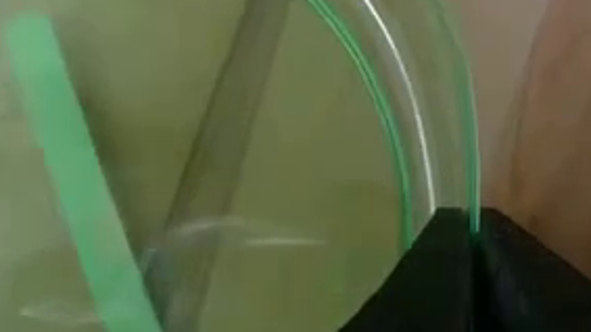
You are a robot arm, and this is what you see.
Compute the norm of the vector from the spot at pixel (385, 19) to the spot at pixel (218, 222). [cm] Return JSON. Answer: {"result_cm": 5.0}
What's the z-distance of the spot at pixel (322, 42) from the camera? [cm] Return JSON. Answer: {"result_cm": 12.2}
What's the camera's distance to the spot at pixel (356, 205)? [cm] Return JSON. Answer: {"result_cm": 12.1}
Find the depth of the spot at pixel (218, 222). [cm] Return JSON. Answer: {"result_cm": 13.5}
What distance is the spot at pixel (410, 103) from the camera at? [cm] Return JSON. Answer: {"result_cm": 11.6}
Find the depth of the spot at pixel (220, 326). [cm] Return JSON. Answer: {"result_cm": 13.6}
